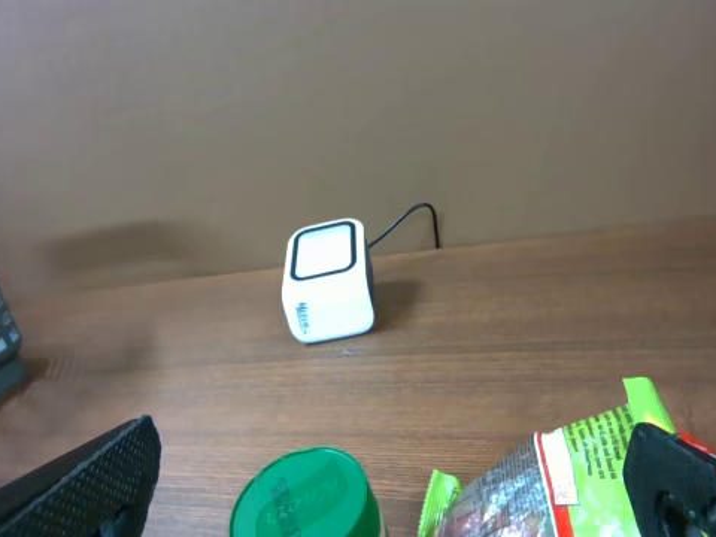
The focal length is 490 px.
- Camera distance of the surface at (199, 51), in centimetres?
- 61.1 cm
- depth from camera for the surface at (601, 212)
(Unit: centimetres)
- 56.3 cm
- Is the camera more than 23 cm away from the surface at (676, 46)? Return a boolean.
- True
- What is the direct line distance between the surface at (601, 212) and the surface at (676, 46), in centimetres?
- 18.8 cm
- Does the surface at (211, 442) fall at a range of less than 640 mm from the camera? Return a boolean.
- True
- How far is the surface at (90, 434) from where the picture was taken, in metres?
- 0.466 m
